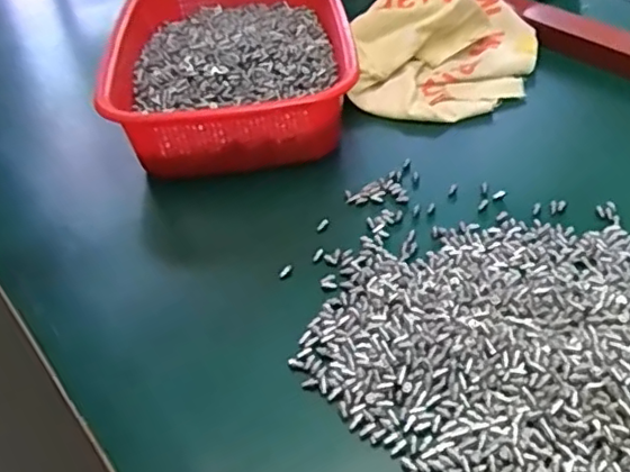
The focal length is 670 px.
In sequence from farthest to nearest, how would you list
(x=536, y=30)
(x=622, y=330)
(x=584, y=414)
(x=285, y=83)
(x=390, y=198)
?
(x=536, y=30), (x=285, y=83), (x=390, y=198), (x=622, y=330), (x=584, y=414)

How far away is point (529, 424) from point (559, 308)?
83mm

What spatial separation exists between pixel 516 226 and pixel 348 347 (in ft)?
0.52

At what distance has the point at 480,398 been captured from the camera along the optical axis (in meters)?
0.36

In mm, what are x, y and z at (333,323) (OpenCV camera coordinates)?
(12, 54, 418)

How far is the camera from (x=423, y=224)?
486mm

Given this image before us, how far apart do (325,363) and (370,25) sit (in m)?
0.37

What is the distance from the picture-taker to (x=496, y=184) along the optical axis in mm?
504

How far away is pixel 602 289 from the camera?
0.41 meters

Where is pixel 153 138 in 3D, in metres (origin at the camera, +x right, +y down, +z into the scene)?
(-0.120, -0.073, 0.507)

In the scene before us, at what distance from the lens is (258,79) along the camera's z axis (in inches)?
22.12

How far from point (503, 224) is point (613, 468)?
192 mm

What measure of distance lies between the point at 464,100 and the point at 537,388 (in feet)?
1.04

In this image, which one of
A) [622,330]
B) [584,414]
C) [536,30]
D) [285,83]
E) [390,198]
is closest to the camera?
[584,414]

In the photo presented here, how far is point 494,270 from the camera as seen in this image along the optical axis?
43.7 centimetres

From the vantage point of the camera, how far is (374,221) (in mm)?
485

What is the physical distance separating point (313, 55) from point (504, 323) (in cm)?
31.2

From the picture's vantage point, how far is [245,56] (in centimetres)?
57.1

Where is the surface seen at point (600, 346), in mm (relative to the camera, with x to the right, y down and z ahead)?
(161, 63, 368)

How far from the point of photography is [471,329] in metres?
0.39

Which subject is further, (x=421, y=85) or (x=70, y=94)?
(x=70, y=94)

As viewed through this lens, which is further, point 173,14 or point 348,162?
point 173,14

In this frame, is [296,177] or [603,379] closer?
[603,379]
